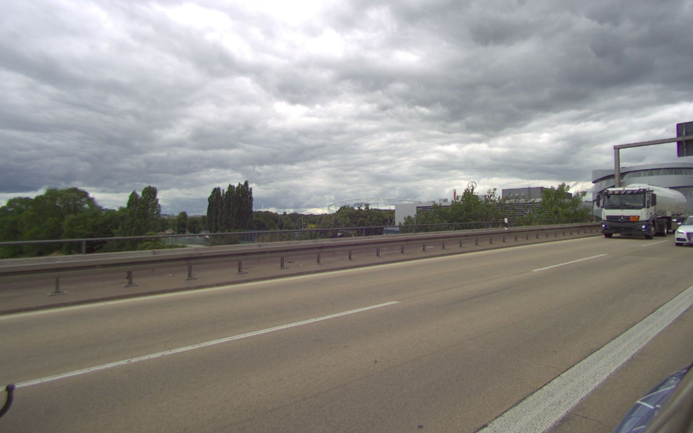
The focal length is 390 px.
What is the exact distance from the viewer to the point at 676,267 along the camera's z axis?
11.1m

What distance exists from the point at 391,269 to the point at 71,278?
25.6 ft

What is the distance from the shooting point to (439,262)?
12709mm

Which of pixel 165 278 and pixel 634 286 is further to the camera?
pixel 165 278

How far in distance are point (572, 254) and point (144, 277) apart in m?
14.2

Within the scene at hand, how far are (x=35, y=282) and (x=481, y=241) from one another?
17266 millimetres

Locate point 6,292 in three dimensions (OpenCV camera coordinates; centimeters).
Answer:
(-687, 149, 774)

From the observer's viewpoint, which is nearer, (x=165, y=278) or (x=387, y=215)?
(x=165, y=278)

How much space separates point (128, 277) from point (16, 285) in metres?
2.17

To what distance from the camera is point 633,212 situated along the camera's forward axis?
2346 centimetres

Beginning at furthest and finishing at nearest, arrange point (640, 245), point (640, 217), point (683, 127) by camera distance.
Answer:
point (683, 127), point (640, 217), point (640, 245)

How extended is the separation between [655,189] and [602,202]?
2.64m

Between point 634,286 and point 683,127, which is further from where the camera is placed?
point 683,127

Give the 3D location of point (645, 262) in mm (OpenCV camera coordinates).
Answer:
(9037, 1329, 12159)

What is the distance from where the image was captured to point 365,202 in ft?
187

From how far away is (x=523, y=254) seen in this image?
1450 cm

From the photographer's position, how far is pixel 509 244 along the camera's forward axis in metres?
18.4

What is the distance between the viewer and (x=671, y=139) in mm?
34227

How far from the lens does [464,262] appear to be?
41.4ft

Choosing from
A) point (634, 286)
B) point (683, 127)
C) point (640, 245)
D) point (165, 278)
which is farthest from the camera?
point (683, 127)

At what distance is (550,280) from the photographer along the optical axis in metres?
8.94

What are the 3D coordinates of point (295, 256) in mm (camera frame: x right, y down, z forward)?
(-1661, 1266, 12731)

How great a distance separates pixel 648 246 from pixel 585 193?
16352 mm
